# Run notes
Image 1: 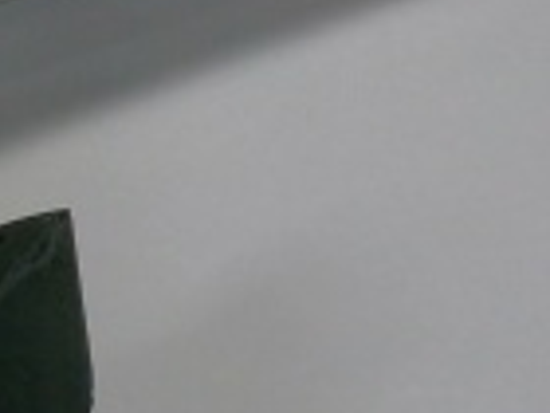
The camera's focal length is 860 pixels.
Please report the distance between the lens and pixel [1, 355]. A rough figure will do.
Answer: 8 centimeters
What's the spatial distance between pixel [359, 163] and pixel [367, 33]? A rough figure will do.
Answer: 5 centimeters
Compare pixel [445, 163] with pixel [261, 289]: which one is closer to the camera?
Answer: pixel [261, 289]
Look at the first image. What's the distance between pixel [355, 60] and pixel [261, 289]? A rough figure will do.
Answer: 9 centimeters
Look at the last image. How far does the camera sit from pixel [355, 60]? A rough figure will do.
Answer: 27 centimeters
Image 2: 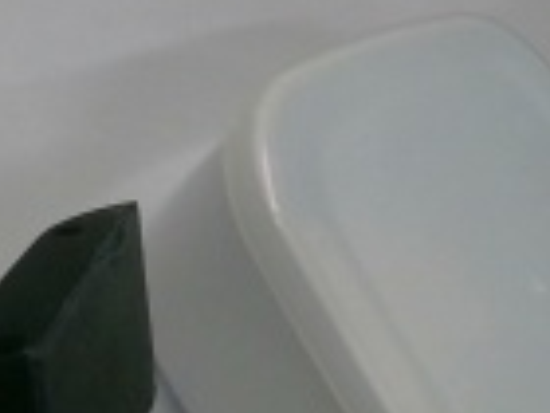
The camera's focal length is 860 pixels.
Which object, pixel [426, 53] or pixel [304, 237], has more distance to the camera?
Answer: pixel [426, 53]
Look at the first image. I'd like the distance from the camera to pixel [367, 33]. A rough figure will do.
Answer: 28 centimeters
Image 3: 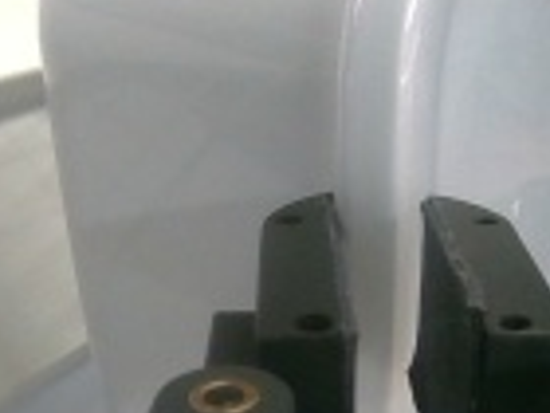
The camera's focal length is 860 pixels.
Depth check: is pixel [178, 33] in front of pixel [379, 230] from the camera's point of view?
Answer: no
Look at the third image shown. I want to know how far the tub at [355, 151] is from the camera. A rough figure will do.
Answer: 13 centimeters
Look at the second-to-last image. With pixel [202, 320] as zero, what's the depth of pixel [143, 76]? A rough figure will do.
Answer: 6 centimeters
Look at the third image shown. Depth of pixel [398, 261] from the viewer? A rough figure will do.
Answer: 13 centimeters
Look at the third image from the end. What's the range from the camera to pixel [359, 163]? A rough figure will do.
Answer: 25 centimeters
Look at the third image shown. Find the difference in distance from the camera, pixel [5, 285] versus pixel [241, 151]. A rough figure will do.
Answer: 24 centimeters
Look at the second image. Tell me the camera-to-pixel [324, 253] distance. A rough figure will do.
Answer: 14 centimeters
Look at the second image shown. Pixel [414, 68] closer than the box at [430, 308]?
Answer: no
